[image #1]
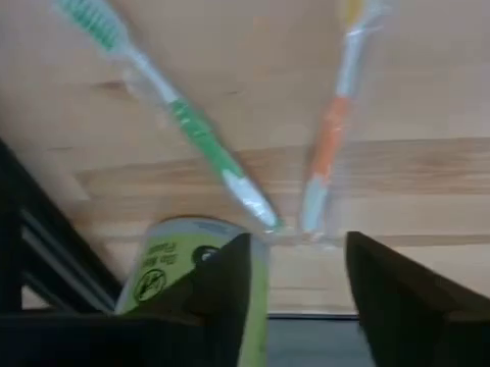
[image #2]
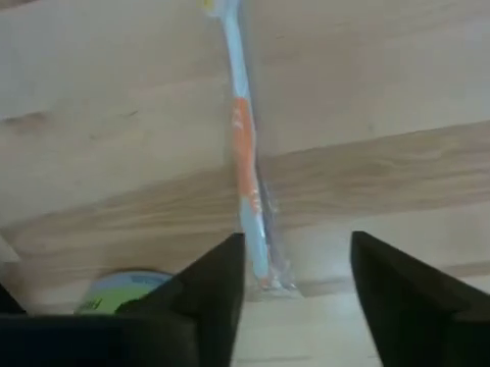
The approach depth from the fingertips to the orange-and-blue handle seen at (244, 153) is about 64 mm.
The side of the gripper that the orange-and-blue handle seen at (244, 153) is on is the left.
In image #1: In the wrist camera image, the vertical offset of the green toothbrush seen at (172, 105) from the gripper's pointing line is 36 mm up.
